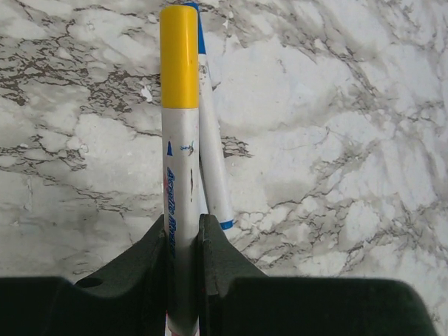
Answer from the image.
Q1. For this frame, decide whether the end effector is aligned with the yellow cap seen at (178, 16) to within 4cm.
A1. No.

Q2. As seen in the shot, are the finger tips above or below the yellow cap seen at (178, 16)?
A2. Below.

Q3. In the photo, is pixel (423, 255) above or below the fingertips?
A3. Below.

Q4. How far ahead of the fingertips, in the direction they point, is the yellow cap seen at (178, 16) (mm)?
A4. 6mm.

